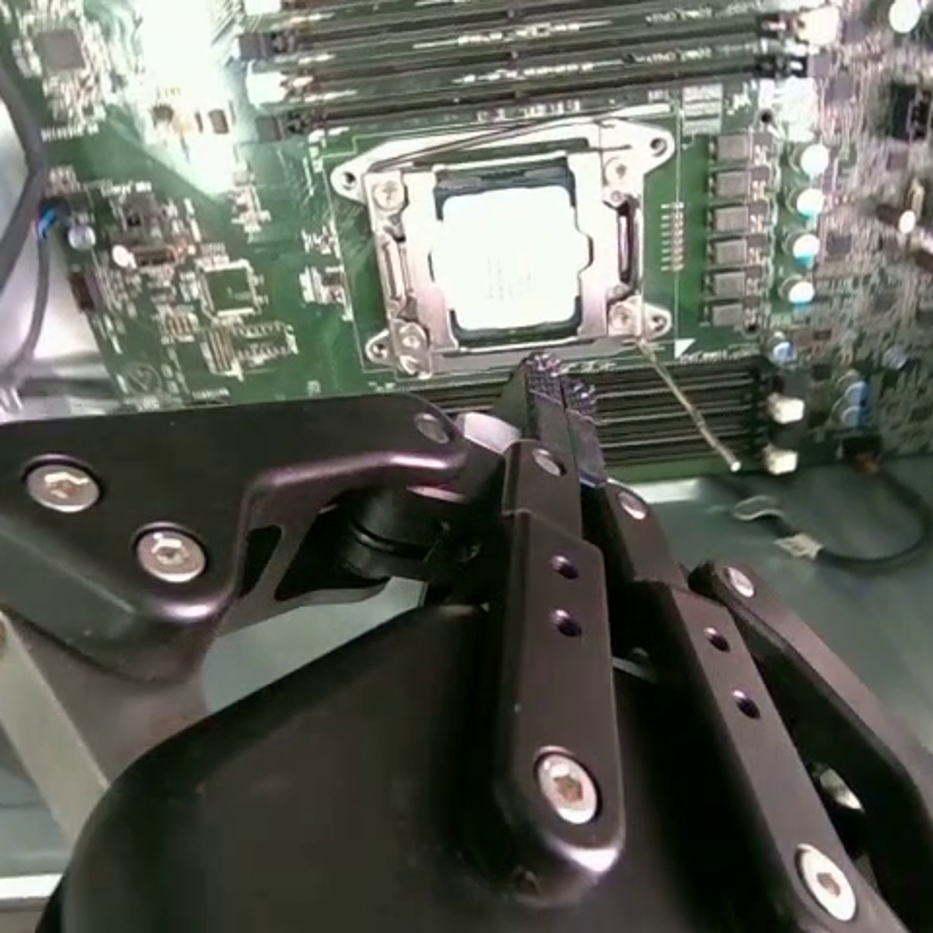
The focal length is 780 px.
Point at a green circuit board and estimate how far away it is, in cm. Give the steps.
Position in the image: (224, 135)
Edges: (57, 234), (889, 234)
Span in pixels = 889 - 57 = 832 px
Actual span ≈ 26.4 cm
Distance = focal length × actual span / span in pixels = 780 × 26.4 / 832 = 24.8 cm
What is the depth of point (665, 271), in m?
0.249
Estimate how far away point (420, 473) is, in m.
0.105
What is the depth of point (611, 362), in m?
0.266
